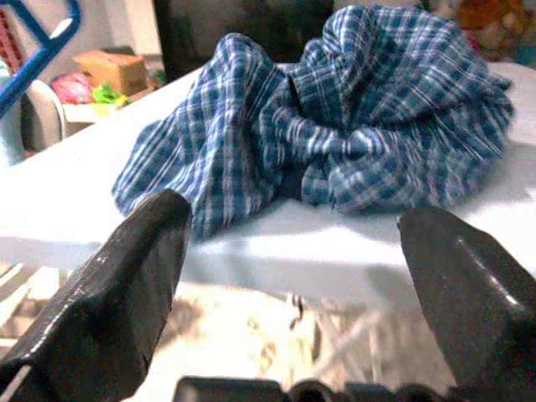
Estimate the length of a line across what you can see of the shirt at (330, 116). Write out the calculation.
Physical span ≈ 29.6 cm
Edge pixels: (136, 142), (507, 93)
Span in pixels = √((507 − 136)² + (142 − 93)²) = 374 px
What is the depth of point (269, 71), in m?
0.246
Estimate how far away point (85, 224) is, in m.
0.246
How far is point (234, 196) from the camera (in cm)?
22.5
